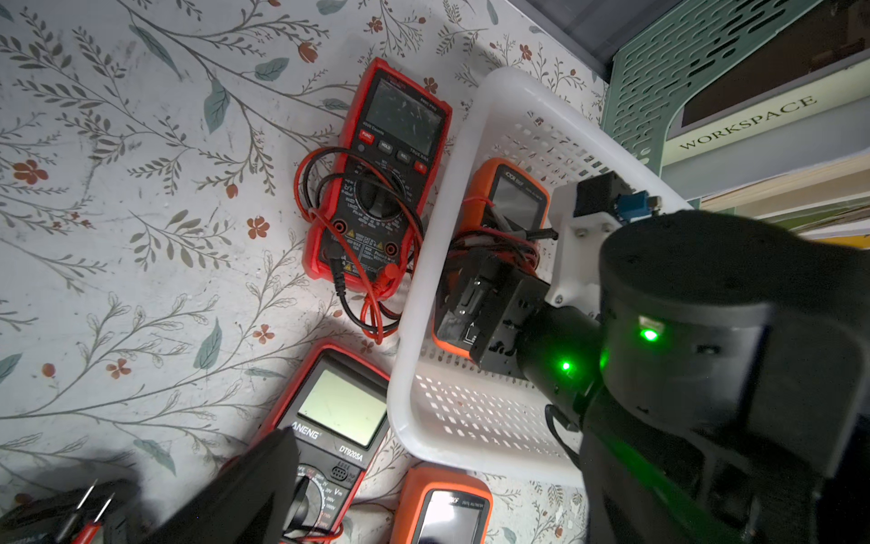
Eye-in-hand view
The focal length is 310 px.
Tell me, which is closer to the gripper's fingertips: the basket at <470, 141> or the orange multimeter at <513, 197>?
The basket.
Must the gripper travel right to line up horizontally with the red multimeter at <381, 179>, which stays where it is? (Y/N)
N.
Gripper should avoid the red multimeter at <381, 179>. Up or down in the image?
Down.
